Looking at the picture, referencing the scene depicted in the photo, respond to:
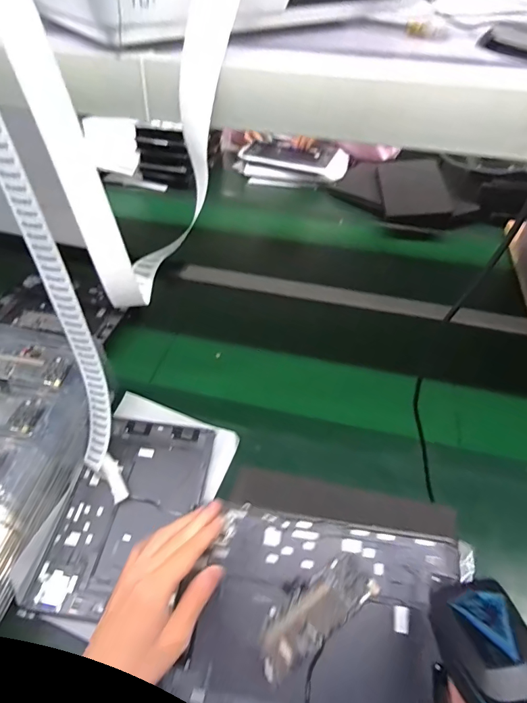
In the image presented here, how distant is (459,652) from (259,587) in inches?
7.07

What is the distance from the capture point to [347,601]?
1.282 ft

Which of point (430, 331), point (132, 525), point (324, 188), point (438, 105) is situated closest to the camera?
point (438, 105)

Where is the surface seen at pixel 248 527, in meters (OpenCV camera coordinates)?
(-0.015, 0.178, 0.424)

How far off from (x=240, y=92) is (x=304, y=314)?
73.7 centimetres

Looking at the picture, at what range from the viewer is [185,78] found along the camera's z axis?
35.9 centimetres

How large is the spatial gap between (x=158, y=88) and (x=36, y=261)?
8.14 inches

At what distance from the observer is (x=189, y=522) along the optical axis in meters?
0.408

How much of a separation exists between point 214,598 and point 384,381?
41.9 cm

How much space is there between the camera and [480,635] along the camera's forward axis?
0.953ft

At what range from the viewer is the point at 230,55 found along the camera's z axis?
345 mm

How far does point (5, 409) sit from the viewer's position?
0.523 meters

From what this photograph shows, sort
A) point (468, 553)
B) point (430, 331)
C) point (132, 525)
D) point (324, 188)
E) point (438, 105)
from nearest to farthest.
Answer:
point (438, 105)
point (468, 553)
point (132, 525)
point (430, 331)
point (324, 188)

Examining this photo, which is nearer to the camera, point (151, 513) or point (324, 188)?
point (151, 513)

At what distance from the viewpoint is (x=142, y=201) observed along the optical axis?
1199mm

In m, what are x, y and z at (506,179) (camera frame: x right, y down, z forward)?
(0.579, -0.410, 1.001)

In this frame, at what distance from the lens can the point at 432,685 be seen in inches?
14.30

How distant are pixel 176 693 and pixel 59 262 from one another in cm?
41.7

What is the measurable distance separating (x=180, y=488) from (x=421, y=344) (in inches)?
26.25

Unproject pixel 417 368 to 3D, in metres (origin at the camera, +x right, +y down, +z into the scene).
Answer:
(0.364, 0.041, 0.994)

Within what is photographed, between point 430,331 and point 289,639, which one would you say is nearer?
point 289,639

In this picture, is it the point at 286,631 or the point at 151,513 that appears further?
the point at 151,513

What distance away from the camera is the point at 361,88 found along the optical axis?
33.2 cm
